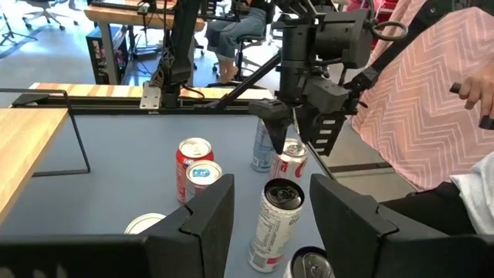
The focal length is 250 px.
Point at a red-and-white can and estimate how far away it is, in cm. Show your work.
Pixel: (289, 161)
Edge pixels: (273, 156), (306, 164)
Apparent size = √((306 - 273)² + (164 - 156)²) = 34 px
True size ≈ 6.2 cm
Depth = focal length · true size / apparent size = 250 · 6.2 / 34 = 45.6 cm
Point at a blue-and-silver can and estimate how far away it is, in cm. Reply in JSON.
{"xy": [263, 145], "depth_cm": 55.6}
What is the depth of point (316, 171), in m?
0.628
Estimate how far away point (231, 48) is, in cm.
253.1
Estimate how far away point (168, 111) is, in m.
0.731
